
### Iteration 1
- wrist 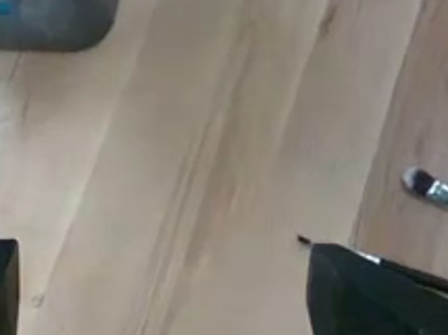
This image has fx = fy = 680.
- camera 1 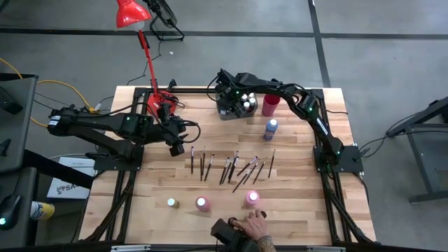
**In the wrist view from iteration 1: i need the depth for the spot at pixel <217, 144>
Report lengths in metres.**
0.353

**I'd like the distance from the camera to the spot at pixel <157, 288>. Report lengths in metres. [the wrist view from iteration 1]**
0.332


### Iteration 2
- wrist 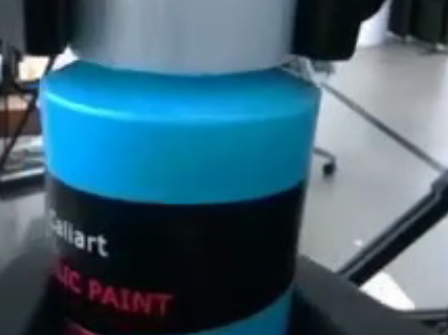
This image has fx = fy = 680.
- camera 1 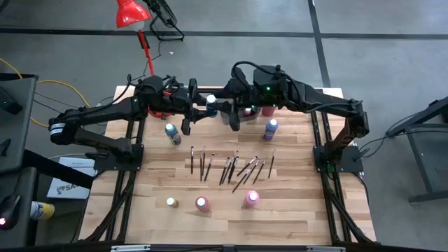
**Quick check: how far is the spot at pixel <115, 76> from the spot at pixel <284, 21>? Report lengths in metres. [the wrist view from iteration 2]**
0.021

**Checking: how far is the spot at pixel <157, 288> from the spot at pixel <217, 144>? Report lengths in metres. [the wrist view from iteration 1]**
0.080

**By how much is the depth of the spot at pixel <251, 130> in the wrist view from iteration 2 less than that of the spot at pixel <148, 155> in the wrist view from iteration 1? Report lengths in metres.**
0.280

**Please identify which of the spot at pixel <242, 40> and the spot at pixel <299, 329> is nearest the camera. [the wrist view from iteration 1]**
spot at pixel <299, 329>

